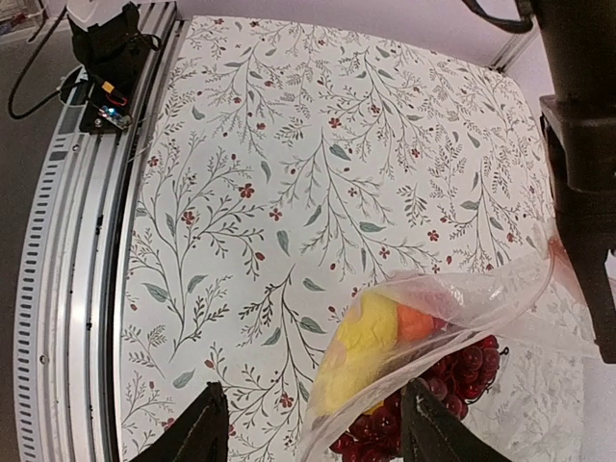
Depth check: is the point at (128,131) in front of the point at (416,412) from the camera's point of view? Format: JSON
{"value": false}
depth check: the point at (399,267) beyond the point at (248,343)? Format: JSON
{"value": true}
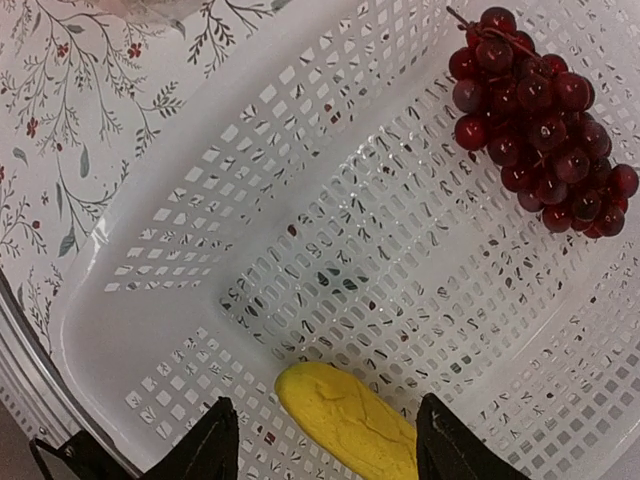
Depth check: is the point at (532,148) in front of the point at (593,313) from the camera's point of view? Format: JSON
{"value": true}
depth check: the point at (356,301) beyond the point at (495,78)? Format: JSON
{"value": true}
